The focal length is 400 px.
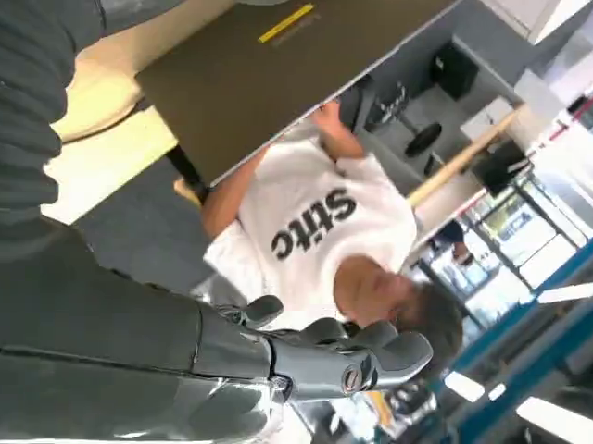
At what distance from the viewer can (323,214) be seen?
81.3 centimetres

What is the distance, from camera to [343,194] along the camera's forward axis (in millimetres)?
820

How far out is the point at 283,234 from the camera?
0.824 meters

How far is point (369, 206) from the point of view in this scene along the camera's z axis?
2.662 ft

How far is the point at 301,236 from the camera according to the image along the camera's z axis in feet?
2.666
